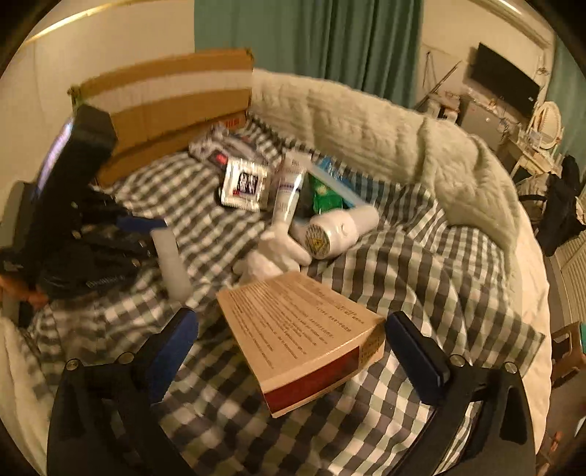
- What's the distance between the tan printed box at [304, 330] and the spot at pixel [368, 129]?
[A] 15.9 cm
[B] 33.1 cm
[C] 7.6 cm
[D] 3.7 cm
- [B]
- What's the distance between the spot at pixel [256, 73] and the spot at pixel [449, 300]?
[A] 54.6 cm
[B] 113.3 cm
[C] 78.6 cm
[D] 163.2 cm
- [A]
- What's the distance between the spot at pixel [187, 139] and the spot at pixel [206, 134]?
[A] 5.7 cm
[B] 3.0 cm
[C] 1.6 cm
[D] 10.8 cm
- [B]
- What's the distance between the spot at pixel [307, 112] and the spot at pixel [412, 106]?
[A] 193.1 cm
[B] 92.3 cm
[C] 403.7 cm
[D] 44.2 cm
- [A]
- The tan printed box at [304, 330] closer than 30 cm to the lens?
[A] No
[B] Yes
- [B]
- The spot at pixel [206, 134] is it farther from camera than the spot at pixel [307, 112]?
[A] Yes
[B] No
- [B]
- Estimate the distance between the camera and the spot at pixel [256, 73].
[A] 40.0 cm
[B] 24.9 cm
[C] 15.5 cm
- [A]
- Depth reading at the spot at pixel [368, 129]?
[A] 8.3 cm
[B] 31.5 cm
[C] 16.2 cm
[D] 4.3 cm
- [B]
